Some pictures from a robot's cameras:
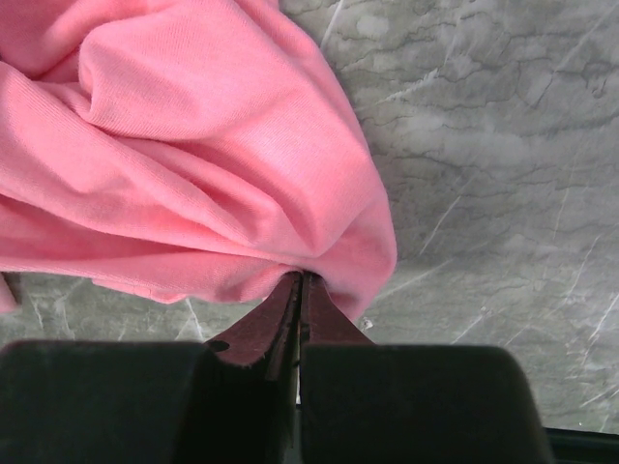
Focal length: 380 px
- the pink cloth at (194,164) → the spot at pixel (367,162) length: 6 cm
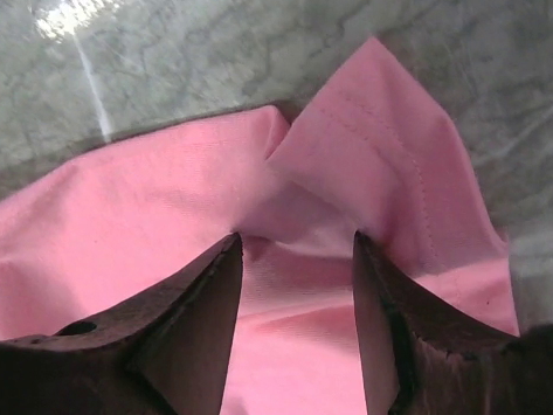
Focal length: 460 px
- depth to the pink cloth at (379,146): 13 cm
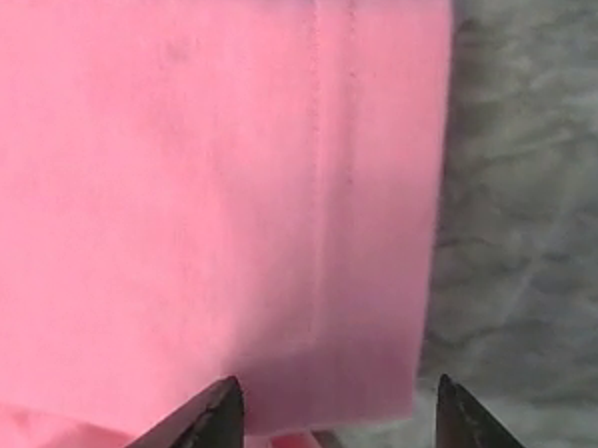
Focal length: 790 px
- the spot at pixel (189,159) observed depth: 15 cm
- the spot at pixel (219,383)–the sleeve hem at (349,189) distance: 4 cm
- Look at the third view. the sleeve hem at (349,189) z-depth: 15 cm
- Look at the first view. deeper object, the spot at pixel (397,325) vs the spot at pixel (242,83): The spot at pixel (397,325)
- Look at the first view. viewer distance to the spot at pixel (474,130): 14 cm
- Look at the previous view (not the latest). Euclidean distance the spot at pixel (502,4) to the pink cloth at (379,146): 5 cm
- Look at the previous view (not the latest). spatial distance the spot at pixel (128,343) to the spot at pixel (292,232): 9 cm
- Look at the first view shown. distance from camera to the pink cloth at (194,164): 14 cm
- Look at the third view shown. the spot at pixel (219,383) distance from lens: 14 cm
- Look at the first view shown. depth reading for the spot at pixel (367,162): 14 cm
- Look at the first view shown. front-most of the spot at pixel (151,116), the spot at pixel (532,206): The spot at pixel (151,116)
